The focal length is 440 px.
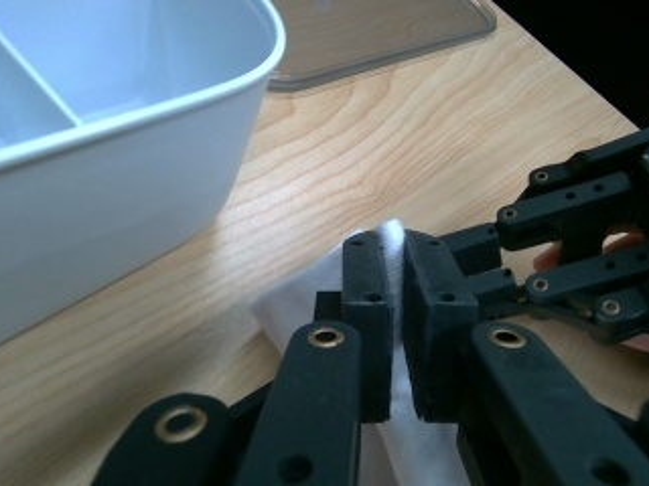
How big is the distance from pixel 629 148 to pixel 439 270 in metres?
0.189

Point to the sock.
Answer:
(309, 294)

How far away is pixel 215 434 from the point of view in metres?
0.057

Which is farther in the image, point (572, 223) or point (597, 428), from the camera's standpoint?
point (572, 223)

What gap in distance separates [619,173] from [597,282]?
68mm

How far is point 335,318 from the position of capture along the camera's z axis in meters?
0.090

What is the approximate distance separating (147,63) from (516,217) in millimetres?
244

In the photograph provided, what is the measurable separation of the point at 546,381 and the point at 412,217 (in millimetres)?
263

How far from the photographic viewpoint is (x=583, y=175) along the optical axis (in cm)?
22.7

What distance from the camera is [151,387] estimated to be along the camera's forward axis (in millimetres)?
200

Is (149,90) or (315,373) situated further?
(149,90)

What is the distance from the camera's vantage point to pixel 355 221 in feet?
0.999

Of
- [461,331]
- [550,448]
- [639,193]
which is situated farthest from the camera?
[639,193]

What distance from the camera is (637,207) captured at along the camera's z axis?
20.6 centimetres

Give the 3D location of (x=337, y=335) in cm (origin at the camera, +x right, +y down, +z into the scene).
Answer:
(0.2, 1.5, 7.4)

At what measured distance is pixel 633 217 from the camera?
21.0 centimetres

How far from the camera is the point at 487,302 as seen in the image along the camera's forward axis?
0.679 ft

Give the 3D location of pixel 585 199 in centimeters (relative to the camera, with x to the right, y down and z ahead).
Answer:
(12.8, -2.2, 21.0)
